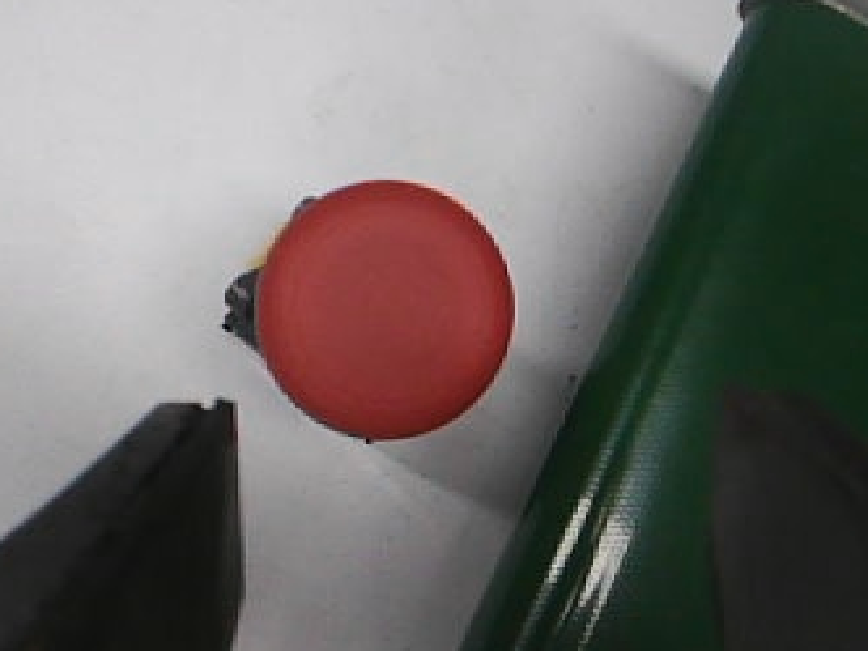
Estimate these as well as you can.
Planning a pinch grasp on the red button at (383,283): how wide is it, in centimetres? I'd say 3.8 cm.
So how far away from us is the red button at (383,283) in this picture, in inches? 7.4 in, roughly.
